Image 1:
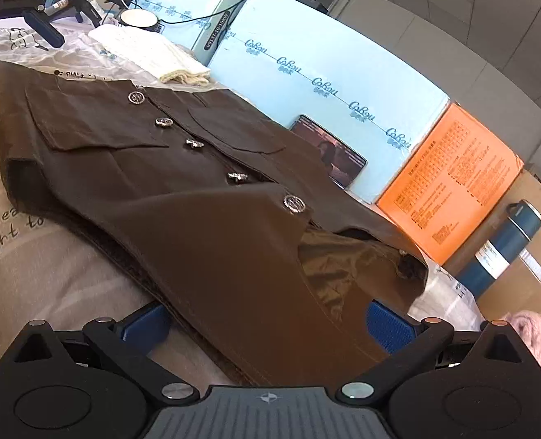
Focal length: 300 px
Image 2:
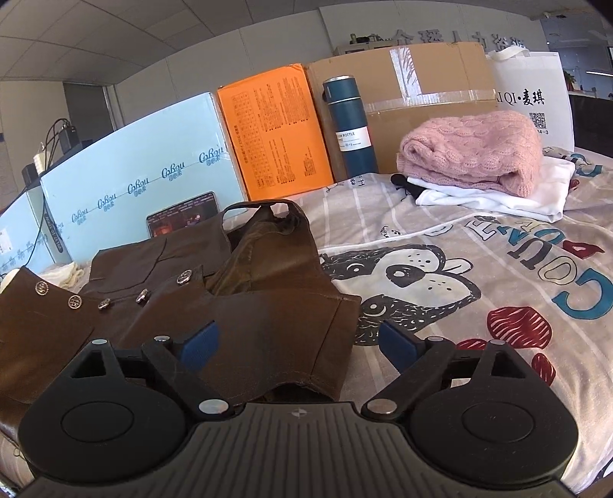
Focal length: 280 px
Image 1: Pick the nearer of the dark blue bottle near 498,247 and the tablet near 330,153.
the dark blue bottle
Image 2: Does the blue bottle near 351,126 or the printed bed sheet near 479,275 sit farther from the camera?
the blue bottle
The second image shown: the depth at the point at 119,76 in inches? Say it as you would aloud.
one hundred fifteen inches
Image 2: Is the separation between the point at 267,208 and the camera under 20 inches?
yes
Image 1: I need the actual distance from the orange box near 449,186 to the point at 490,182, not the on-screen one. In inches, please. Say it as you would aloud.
four inches
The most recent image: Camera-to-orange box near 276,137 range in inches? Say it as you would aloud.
twenty-three inches
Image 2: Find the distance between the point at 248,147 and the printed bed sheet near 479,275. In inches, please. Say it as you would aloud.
twenty-one inches
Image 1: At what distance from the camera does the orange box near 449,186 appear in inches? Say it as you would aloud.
twenty-one inches
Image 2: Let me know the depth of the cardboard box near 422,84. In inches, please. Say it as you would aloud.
nineteen inches
